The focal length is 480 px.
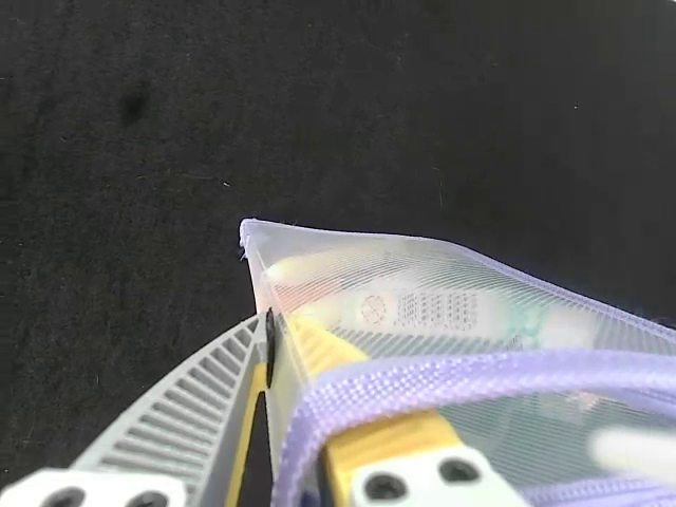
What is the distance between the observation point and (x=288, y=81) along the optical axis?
276 mm

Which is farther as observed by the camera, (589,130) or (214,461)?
(589,130)

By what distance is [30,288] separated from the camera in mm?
247

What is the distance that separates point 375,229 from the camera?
0.289m

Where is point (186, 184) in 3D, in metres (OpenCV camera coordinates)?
(-0.077, -0.035, 0.264)

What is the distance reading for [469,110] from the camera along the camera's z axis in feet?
0.988

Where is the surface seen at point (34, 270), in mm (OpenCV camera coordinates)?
(-150, 12, 247)

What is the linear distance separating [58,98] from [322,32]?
14.8 cm

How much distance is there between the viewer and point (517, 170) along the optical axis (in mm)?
310

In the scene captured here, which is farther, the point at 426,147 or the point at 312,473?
the point at 426,147

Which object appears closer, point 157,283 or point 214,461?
point 214,461

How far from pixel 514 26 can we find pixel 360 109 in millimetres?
117

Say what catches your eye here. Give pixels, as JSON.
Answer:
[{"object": "mesh pouch", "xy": [444, 306]}]

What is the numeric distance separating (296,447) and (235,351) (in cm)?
3.6

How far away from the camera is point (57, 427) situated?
0.250 metres

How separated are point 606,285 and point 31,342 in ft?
1.148

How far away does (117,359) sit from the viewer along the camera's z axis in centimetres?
25.7

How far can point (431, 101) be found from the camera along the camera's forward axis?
0.970ft
